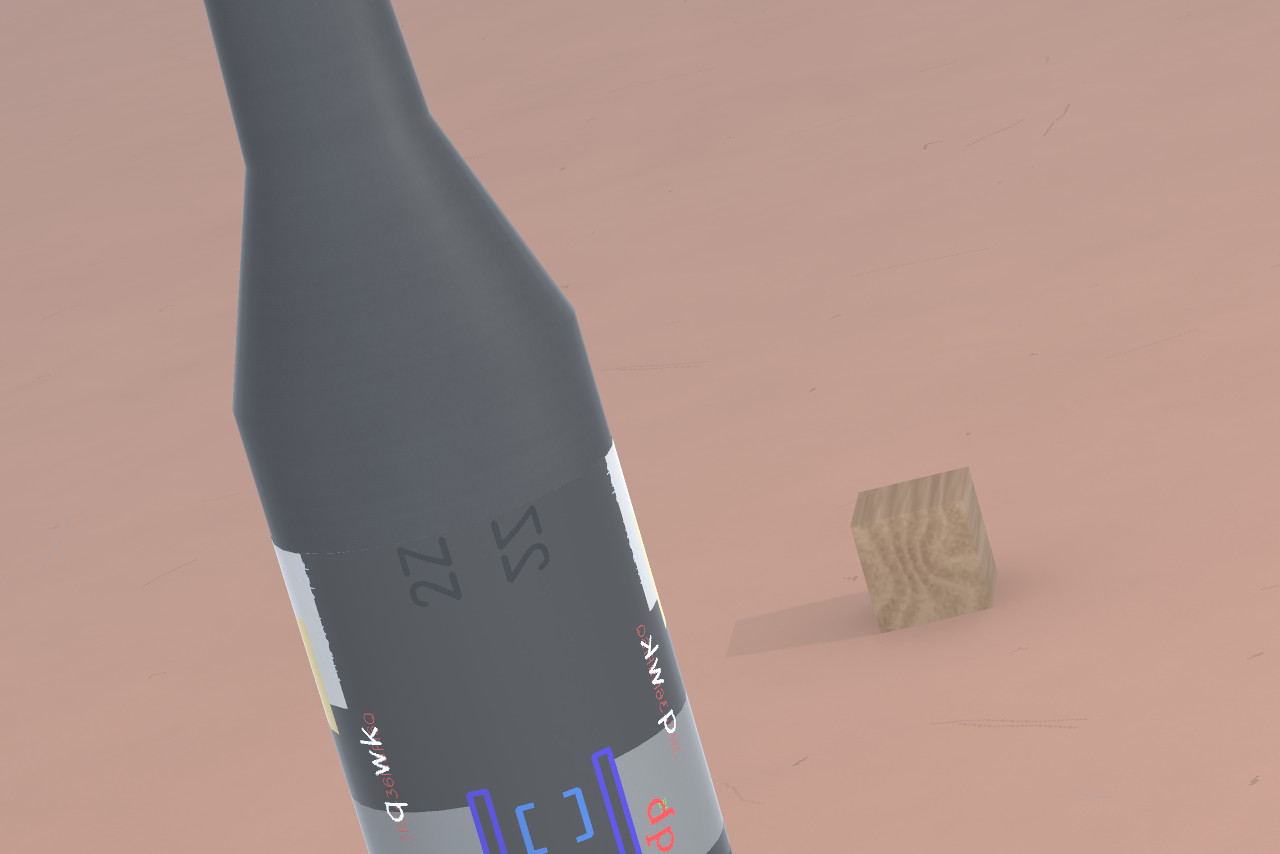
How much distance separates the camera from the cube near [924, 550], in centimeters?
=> 110.7
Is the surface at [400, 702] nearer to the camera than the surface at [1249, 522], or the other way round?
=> surface at [400, 702]
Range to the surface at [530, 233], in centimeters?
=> 161.7
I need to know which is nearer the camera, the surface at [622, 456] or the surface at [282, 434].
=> surface at [282, 434]
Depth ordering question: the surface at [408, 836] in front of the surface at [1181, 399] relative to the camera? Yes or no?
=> yes
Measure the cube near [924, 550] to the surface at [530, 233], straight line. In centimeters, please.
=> 52.6
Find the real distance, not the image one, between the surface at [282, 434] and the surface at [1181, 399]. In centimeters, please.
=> 42.6
